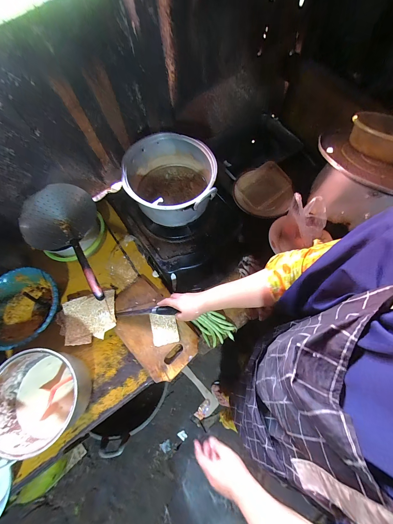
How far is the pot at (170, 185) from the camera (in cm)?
59.7
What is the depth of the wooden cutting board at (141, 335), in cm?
61.5
